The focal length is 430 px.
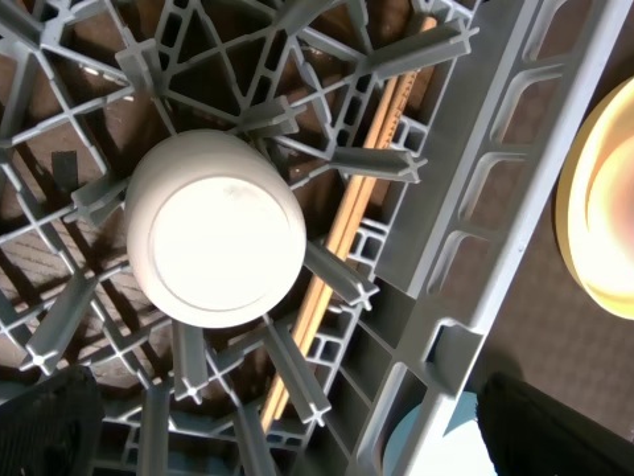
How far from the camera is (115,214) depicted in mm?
216

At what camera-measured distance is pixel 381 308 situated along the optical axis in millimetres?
251

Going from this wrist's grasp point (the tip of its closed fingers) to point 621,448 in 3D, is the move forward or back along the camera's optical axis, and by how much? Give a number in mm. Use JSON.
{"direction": "back", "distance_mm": 30}

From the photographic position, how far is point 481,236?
19.5 cm

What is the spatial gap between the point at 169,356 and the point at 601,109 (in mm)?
312

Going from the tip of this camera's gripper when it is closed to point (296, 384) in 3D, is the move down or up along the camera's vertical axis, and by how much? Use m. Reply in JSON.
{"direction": "down", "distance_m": 0.031}

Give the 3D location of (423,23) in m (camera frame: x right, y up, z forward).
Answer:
(0.056, 0.113, 0.230)

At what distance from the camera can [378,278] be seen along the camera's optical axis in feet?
0.852

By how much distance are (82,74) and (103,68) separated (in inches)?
0.73

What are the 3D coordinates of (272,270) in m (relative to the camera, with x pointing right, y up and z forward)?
(-0.015, -0.011, 0.139)

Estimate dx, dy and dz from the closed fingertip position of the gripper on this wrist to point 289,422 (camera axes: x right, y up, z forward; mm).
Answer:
(-10, -82, 173)

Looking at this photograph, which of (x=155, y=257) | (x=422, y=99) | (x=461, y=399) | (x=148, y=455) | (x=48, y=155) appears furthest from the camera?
(x=461, y=399)

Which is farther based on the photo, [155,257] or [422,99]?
[422,99]

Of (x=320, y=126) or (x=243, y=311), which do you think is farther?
(x=320, y=126)

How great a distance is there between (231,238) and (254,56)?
12.6 cm

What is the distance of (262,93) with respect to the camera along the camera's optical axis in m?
0.219

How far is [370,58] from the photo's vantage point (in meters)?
0.227

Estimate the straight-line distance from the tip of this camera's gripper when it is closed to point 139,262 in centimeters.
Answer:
6.3

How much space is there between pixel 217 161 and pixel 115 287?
13.6cm

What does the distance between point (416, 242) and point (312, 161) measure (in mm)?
72

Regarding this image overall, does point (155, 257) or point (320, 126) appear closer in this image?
point (155, 257)

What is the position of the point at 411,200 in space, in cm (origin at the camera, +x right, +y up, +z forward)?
(5.3, 2.1, 24.5)

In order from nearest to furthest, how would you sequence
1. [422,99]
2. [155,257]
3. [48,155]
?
1. [155,257]
2. [48,155]
3. [422,99]

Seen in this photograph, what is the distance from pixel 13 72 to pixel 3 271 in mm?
98

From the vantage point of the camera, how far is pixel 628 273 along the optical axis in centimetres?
32.9

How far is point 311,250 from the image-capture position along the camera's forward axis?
219mm

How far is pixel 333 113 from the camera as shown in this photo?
0.235 m
